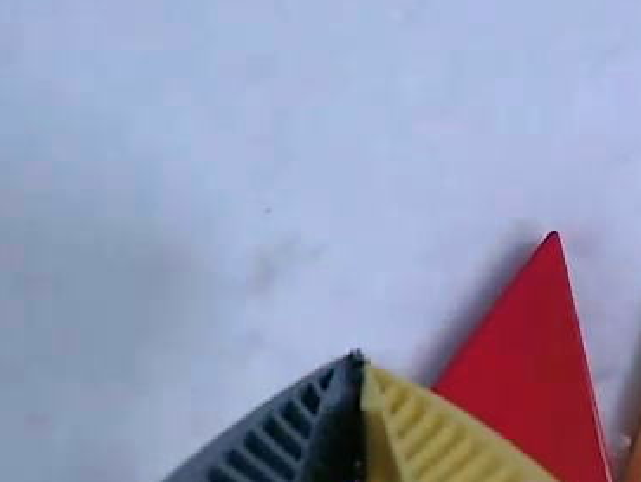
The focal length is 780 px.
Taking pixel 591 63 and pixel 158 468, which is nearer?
pixel 158 468

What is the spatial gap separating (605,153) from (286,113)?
0.076 meters

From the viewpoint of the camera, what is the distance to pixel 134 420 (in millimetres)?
160

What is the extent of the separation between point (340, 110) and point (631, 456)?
0.101 metres

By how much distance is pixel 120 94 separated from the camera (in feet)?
0.561

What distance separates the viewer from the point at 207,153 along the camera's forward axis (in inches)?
6.72

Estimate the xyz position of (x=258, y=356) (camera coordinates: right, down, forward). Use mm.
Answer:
(-13, 24, 164)

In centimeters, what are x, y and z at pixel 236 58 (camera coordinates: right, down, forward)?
(-1.8, -4.0, 17.5)

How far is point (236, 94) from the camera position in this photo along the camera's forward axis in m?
0.174

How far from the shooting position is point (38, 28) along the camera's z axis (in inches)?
6.77

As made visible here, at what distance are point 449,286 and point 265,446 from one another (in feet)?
0.257

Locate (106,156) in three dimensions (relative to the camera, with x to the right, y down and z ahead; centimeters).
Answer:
(-4.4, -1.7, 16.8)

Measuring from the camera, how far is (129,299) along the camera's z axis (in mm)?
164

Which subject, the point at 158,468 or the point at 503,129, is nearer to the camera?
the point at 158,468

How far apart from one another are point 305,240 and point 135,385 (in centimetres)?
4.5

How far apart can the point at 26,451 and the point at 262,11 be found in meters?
0.103

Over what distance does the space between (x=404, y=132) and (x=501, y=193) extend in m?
0.026

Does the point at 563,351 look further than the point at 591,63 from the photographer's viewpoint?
No

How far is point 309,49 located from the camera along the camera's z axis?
0.582 ft

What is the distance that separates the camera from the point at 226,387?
0.162 m

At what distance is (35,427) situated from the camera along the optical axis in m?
0.158
